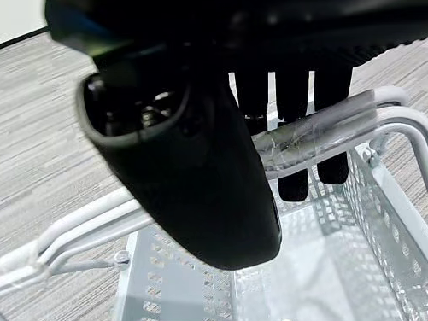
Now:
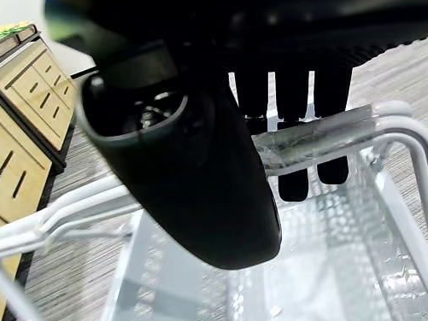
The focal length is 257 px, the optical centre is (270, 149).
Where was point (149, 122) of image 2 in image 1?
on the gripper
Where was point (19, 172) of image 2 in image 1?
out of view
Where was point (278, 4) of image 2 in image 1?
on the gripper
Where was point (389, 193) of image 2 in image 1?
moved
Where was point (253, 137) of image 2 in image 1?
on the gripper
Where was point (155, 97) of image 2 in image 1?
on the gripper
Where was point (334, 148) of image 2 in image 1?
moved
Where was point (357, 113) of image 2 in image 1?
moved
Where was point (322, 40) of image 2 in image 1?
on the gripper
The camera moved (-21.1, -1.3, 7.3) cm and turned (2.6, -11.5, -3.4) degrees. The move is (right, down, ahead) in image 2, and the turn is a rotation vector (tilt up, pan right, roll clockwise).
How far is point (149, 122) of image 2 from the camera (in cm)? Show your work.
Same point in image 1: it moves with the camera, so can't triangulate
Depth by eye ≈ 5.2 cm
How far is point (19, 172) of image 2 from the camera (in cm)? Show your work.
Same point in image 1: out of view, so can't triangulate
Depth by eye ≈ 111.0 cm
